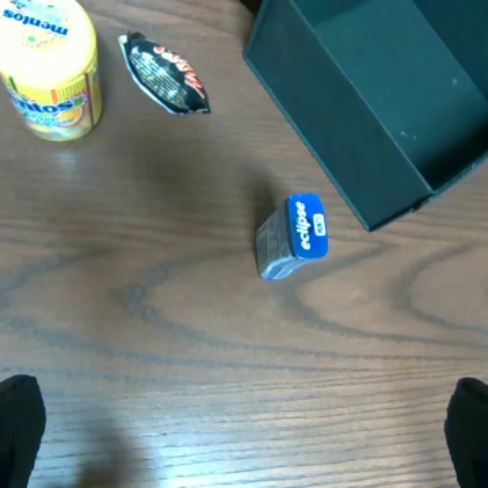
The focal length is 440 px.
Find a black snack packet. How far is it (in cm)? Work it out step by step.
Position in the image: (161, 72)
Opposite edges: (124, 36), (200, 111)
Apparent span = √((200 - 124)² + (111 - 36)²) = 107 px
Real span ≈ 7.8 cm
Depth = focal length · real span / apparent span = 440 · 7.8 / 107 = 32.1 cm
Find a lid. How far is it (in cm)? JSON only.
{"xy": [38, 31], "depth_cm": 22.8}
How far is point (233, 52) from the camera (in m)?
0.364
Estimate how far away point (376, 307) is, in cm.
34.0
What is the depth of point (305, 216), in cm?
25.9
